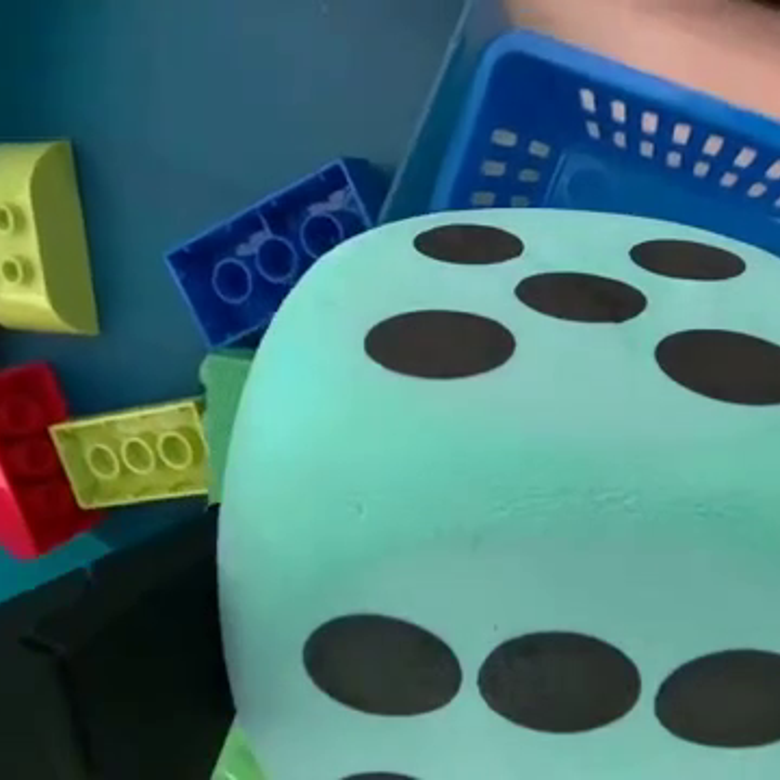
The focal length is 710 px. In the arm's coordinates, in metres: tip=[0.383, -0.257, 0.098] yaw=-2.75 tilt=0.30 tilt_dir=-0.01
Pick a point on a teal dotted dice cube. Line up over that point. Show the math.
Teal dotted dice cube: pixel (573, 488)
Going straight down, the gripper lands at: (554, 512)
Error right in the image ≈ 0.009 m
Error up in the image ≈ 0.019 m
Image right, in the arm's axes = (cos(yaw), sin(yaw)) = (cos(-2.75), sin(-2.75)) = (-0.924, -0.382)
Image up, in the arm's axes = (-sin(yaw), cos(yaw)) = (0.382, -0.924)
Move = error right × image right + error up × image up = 0.009 × (-0.924, -0.382) + 0.019 × (0.382, -0.924) = (-0.001, -0.021) m
Target = tip + move = (0.383, -0.257) + (-0.001, -0.021) = (0.382, -0.278) m
Distance to move = √((-0.001)² + (-0.021)²) = 0.021 m
Lined up to begin with (within 0.02 m)? 0.021 ≥ 0.02, so no
